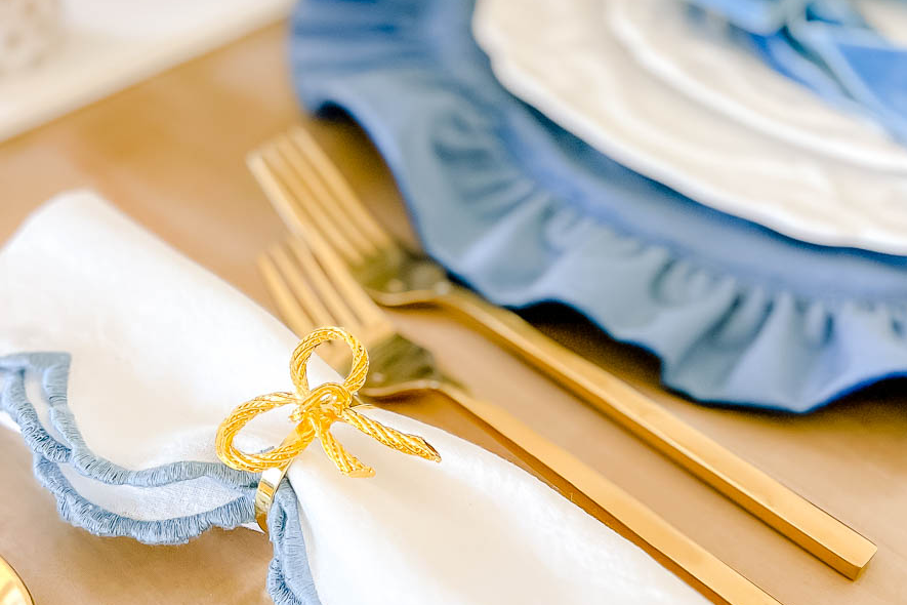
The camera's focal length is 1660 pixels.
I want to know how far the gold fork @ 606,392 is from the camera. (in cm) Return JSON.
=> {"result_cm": 41.3}
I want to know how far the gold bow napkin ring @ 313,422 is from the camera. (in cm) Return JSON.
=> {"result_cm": 34.2}
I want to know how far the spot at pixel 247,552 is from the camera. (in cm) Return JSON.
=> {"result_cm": 37.4}
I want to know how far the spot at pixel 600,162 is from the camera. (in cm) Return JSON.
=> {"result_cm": 47.0}
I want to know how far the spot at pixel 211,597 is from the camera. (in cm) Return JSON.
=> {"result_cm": 36.3}
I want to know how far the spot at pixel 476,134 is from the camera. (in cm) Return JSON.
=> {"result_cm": 48.0}
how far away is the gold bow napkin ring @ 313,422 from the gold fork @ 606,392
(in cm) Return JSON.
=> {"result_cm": 10.0}
